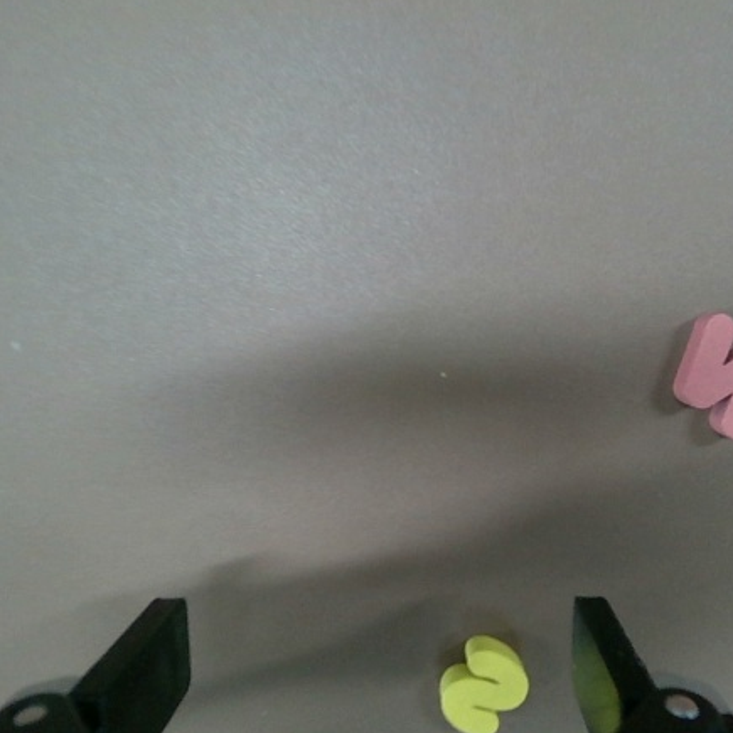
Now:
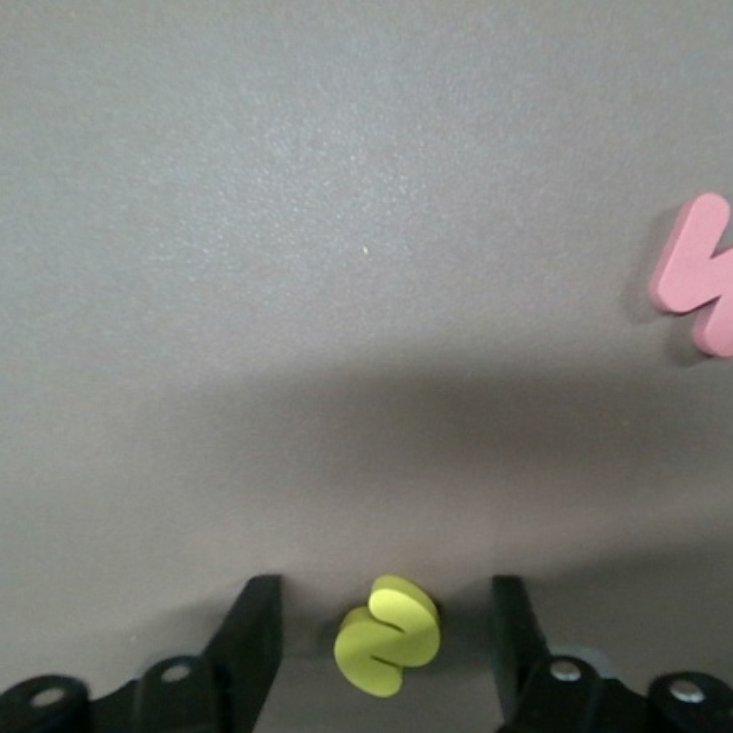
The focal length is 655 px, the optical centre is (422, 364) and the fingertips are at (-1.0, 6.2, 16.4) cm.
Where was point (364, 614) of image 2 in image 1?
[463, 670]
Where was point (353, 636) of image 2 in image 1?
[455, 689]
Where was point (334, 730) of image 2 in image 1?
out of view
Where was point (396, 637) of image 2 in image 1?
[492, 688]
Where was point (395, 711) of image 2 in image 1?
out of view
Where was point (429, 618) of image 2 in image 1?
[519, 672]
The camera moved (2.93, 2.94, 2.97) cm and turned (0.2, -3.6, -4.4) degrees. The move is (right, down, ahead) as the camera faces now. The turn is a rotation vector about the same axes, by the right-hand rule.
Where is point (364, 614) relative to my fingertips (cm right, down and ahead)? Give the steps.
Match in image 1: (463, 670)
Lens distortion: small
Without the rotation = (463, 670) rotated by (-0.2, 3.6, 4.4) degrees = (481, 678)
Disparity in x = 481 − 364 = 117 px
Pixels from centre = 481 − 422 = 59 px
Depth = (focal length × move right − pixels from centre × move ahead) ÷ disparity = (655 × 2.93 − 59 × 2.97) ÷ 117 = (1919.15 − 175.23) ÷ 117 = 1743.92 ÷ 117 = 14.9 cm
Right of the camera = (x − centre x) × depth ÷ focal length = (364 − 422) × 14.9 ÷ 655 = -1.3 cm
Down from the camera = (y − centre y) × depth ÷ focal length = (614 − 364) × 14.9 ÷ 655 = 5.7 cm
From the fingertips = (right, down, depth) − fingertips = (-1.3, 5.7, 14.9) − (-1.0, 6.2, 16.4) = (-0.3, -0.5, -1.5) cm
Between the fingers? yes
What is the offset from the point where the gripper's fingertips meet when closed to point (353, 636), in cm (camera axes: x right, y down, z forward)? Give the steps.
Match in image 1: (455, 689)
Lens distortion: small
Without the rotation = (455, 689) rotated by (-0.2, 3.6, 4.4) degrees = (471, 696)
Disparity in x = 471 − 353 = 118 px
Pixels from centre = 471 − 422 = 49 px
Depth = (focal length × move right − pixels from centre × move ahead) ÷ disparity = (655 × 2.93 − 49 × 2.97) ÷ 118 = (1919.15 − 145.53) ÷ 118 = 1773.62 ÷ 118 = 15.0 cm
Right of the camera = (x − centre x) × depth ÷ focal length = (353 − 422) × 15.0 ÷ 655 = -1.6 cm
Down from the camera = (y − centre y) × depth ÷ focal length = (636 − 364) × 15.0 ÷ 655 = 6.2 cm
From the fingertips = (right, down, depth) − fingertips = (-1.6, 6.2, 15.0) − (-1.0, 6.2, 16.4) = (-0.6, 0.0, -1.4) cm
Between the fingers? yes
